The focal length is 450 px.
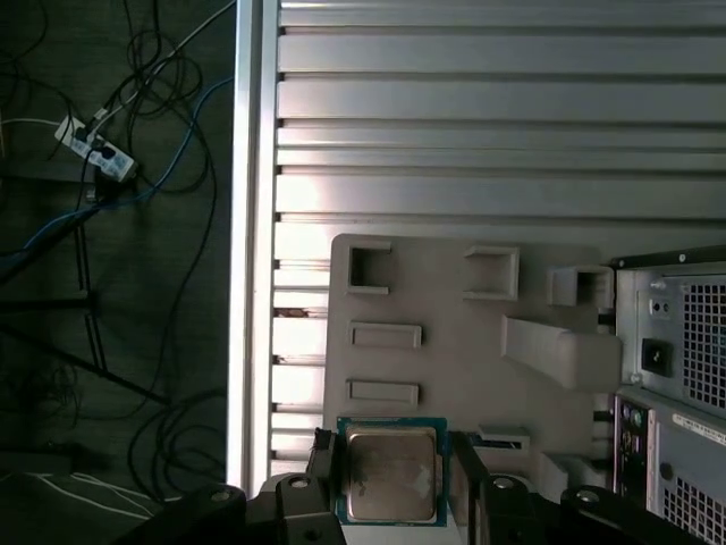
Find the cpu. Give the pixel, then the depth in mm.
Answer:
(390, 470), 148 mm

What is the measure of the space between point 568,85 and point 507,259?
16.3cm

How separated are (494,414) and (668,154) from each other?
258 millimetres

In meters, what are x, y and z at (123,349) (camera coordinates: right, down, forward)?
(-0.660, 0.193, 1.225)

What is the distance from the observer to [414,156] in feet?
1.226

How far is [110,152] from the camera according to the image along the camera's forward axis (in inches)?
47.59

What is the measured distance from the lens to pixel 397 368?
1.192 ft

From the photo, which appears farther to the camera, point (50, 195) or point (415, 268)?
point (50, 195)

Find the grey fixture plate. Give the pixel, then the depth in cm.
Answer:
(454,342), 36.3 cm

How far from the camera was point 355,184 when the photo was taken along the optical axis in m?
0.375

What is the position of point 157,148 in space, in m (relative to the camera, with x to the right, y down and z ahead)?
(-0.567, -0.359, 1.226)

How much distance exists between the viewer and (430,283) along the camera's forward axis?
0.364m

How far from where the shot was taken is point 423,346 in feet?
1.192

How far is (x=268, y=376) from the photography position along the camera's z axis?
0.373m

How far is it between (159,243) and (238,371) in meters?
0.980

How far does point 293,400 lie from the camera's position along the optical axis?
0.375m

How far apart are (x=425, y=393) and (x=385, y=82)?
26.0 centimetres

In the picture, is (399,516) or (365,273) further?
(365,273)

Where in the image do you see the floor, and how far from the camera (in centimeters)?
[170,273], 122.1 centimeters

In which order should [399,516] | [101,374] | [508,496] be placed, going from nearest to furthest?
[508,496]
[399,516]
[101,374]
